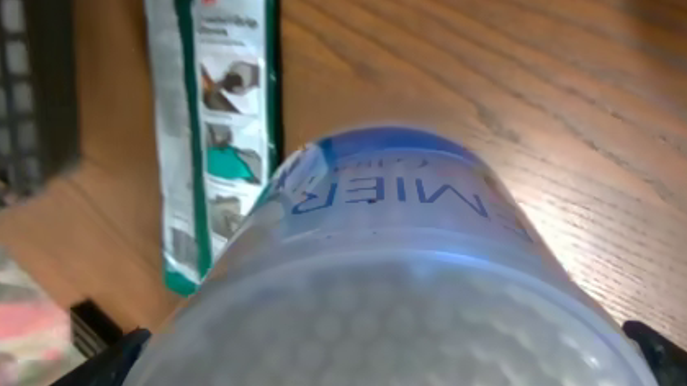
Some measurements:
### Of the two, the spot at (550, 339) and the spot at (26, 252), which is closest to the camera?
spot at (550, 339)

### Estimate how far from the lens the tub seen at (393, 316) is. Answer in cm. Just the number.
7.6

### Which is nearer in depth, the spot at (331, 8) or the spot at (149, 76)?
spot at (331, 8)

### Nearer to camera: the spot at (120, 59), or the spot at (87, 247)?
spot at (120, 59)

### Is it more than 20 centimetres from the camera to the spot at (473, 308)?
no

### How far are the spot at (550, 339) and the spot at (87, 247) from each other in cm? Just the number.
62.3

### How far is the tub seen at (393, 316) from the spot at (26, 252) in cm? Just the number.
79.0

